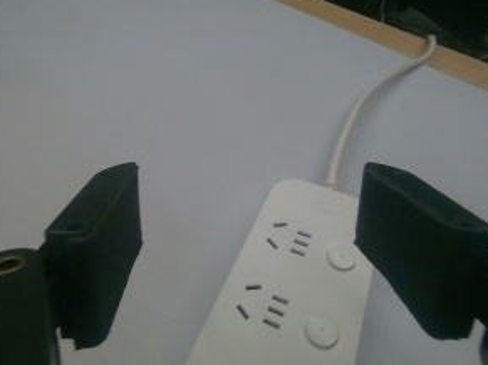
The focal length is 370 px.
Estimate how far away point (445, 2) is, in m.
1.474
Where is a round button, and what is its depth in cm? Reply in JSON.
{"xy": [321, 330], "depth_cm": 16.4}
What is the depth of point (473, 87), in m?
0.359
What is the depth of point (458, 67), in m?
0.391
